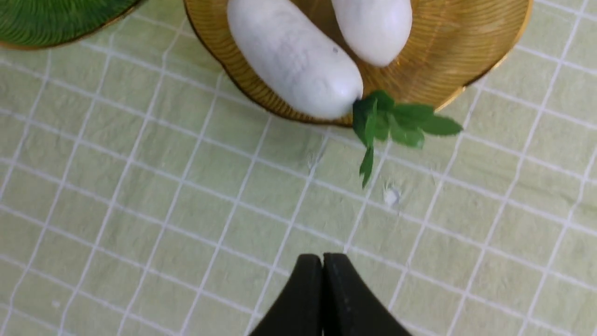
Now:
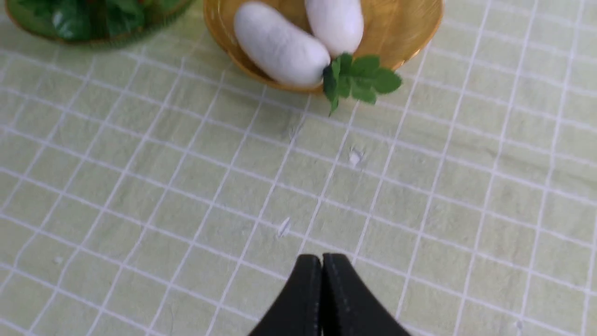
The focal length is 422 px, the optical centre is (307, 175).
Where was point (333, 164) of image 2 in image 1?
[363, 204]
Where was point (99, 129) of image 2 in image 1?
[72, 145]
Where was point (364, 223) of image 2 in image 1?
[398, 278]
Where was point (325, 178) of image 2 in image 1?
[353, 222]
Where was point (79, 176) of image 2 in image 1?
[60, 208]
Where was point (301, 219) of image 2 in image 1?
hidden
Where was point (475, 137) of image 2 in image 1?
[551, 173]
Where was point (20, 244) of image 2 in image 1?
[12, 286]
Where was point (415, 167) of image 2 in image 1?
[468, 213]
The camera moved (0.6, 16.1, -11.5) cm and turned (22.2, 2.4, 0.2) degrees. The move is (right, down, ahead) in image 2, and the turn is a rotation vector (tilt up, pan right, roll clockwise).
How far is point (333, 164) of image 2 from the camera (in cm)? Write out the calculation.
Match in image 1: (363, 204)
Lens distortion: small
Corrected for the turn = (363, 204) rotated by (-22.2, -2.4, -0.2) degrees = (350, 381)
Disparity in y = 381 - 164 = 217 px
Pixels from centre = 381 - 175 = 206 px
Depth = (focal length * move down - pixels from centre * move ahead) / disparity = (422 * 16.1 - 206 * (-11.5)) / 217 = (6794.2 - (-2369)) / 217 = 9163.2 / 217 = 42.2 cm
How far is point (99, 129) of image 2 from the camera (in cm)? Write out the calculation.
Match in image 1: (72, 145)
Lens distortion: small
Corrected for the turn = (72, 145) rotated by (-22.2, -2.4, -0.2) degrees = (36, 316)
Disparity in y = 316 - 129 = 187 px
Pixels from centre = 316 - 175 = 141 px
Depth = (focal length * move down - pixels from centre * move ahead) / disparity = (422 * 16.1 - 141 * (-11.5)) / 187 = (6794.2 - (-1621.5)) / 187 = 8415.7 / 187 = 45.0 cm
